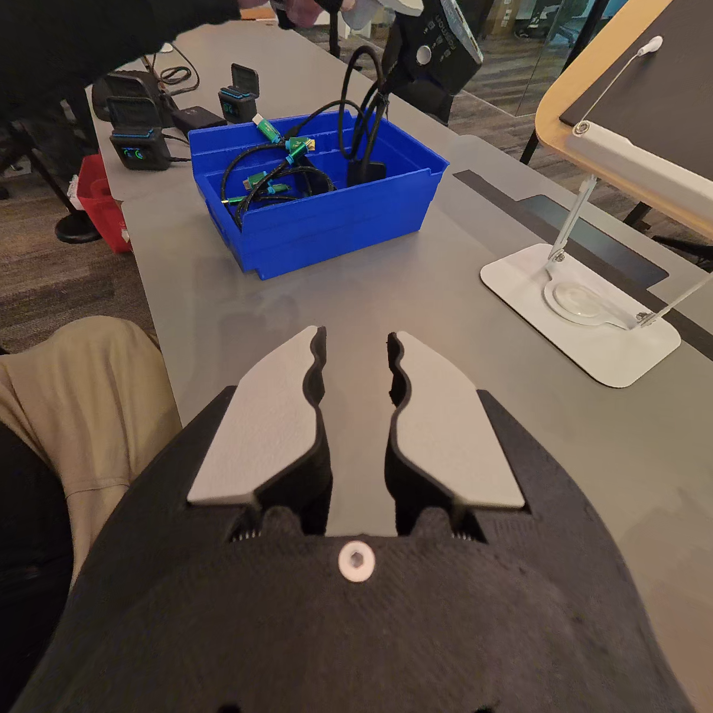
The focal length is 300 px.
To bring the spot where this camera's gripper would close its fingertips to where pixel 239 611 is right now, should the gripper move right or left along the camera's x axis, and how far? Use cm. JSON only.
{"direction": "left", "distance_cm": 1.7}

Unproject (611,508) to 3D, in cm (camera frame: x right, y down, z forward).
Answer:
(22.6, 13.4, 26.5)

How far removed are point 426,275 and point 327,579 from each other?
16.41 inches

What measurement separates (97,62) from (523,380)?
0.49 m

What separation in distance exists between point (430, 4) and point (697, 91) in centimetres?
24.1

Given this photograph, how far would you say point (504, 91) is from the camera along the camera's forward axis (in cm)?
314.5

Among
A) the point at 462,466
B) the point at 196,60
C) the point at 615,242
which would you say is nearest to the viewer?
the point at 462,466

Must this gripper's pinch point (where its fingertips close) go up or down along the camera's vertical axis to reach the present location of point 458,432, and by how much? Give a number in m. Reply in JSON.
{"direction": "down", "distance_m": 0.030}

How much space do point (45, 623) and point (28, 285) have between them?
5.481 ft

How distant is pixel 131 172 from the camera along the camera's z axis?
537 mm

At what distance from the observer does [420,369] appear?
100mm

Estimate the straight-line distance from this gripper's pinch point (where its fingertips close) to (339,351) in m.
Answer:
0.20

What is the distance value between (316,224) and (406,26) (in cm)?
19.5

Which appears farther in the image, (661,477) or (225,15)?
(661,477)

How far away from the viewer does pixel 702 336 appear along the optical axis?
15.37 inches

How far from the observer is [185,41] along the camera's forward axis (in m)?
1.01

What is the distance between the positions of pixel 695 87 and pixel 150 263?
59.1cm

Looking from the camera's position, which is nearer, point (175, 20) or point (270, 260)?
point (175, 20)

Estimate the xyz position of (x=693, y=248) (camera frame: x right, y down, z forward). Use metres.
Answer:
(1.661, -0.529, 1.473)

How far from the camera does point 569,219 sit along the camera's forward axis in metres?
0.37

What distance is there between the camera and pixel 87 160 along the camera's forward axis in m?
1.32

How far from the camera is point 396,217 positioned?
0.42m

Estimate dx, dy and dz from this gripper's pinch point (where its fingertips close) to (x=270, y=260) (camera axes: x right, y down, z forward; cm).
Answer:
(-10.7, -10.9, 22.9)

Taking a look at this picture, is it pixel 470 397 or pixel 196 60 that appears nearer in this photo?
pixel 470 397

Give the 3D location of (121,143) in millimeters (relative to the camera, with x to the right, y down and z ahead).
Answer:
(-401, -364, 510)

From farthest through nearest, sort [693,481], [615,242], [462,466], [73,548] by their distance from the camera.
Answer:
[615,242] > [693,481] > [73,548] > [462,466]

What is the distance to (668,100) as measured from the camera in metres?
0.26
